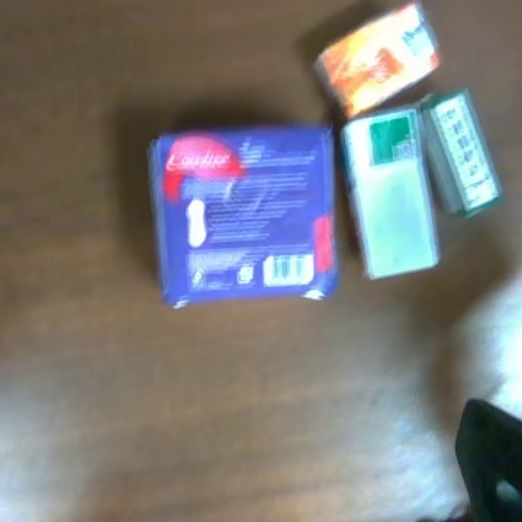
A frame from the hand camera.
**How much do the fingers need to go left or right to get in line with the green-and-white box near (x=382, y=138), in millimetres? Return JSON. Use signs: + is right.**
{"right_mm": 115}

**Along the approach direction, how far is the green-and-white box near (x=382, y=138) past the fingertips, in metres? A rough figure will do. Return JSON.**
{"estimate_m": 0.29}

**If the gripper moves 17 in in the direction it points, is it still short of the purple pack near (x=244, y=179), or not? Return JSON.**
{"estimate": false}

